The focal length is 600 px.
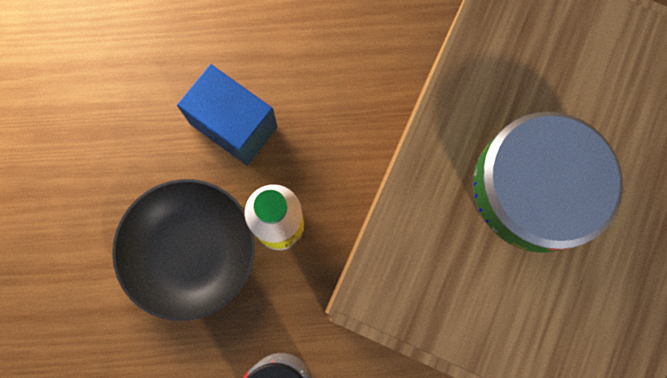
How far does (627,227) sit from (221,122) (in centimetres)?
39.3

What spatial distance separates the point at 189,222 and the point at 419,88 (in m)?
0.304

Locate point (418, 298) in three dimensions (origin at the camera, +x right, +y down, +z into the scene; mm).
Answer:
(54, 69, 381)

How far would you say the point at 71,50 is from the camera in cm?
70.6

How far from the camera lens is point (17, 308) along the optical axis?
64.7 centimetres

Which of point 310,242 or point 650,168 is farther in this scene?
point 310,242

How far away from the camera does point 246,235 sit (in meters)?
0.645

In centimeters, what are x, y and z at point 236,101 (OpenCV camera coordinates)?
(-10.1, -9.0, 62.5)

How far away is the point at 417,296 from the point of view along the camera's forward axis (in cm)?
38.1

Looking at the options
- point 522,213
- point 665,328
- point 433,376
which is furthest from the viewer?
point 433,376

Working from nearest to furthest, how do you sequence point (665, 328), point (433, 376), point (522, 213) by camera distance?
point (522, 213) < point (665, 328) < point (433, 376)

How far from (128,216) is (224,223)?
0.330 ft

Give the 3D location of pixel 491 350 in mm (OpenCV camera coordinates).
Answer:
(99, 100, 376)

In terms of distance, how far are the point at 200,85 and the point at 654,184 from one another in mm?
431

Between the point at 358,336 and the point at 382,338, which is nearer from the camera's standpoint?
the point at 382,338

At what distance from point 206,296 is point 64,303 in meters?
0.155

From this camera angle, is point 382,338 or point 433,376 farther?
point 433,376

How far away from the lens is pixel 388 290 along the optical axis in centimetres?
38.2

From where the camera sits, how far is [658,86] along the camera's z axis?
0.413 metres

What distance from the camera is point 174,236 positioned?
662 millimetres

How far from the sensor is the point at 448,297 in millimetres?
382

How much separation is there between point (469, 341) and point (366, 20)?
457 millimetres

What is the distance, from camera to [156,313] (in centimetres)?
61.9
